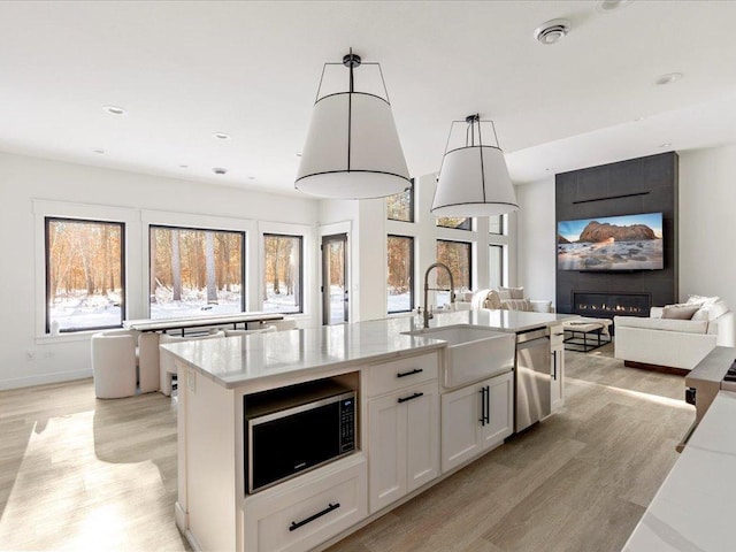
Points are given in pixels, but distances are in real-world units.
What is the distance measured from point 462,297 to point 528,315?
405 cm

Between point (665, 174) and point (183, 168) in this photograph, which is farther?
point (665, 174)

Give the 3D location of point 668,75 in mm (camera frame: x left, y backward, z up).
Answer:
(-2154, -2787, 1437)

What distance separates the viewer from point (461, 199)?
2.96 meters

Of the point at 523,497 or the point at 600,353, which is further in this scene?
the point at 600,353

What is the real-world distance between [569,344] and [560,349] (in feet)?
13.0

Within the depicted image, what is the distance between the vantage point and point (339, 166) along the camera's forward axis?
6.48 ft

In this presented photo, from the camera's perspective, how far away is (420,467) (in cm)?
217

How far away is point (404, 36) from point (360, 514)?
2604 mm

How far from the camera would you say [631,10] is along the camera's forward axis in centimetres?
207

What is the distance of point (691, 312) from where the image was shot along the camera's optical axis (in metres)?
5.06

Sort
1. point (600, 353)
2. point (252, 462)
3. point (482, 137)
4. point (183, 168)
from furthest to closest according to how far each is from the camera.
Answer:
1. point (600, 353)
2. point (183, 168)
3. point (482, 137)
4. point (252, 462)

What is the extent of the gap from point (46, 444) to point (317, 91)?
135 inches

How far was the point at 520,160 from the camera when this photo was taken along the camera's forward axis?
25.3 ft

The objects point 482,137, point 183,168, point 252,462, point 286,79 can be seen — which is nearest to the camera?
point 252,462

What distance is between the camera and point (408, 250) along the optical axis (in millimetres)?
7520

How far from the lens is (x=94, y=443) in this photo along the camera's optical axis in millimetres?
3029

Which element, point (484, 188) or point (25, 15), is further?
point (484, 188)

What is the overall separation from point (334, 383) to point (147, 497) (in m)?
1.37

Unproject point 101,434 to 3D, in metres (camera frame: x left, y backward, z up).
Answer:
(2.19, -3.20, -1.30)

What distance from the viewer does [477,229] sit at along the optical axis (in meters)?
8.88

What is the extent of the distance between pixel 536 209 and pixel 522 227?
536 mm

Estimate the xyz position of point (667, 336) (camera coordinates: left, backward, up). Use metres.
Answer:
(-3.81, -4.95, -0.77)
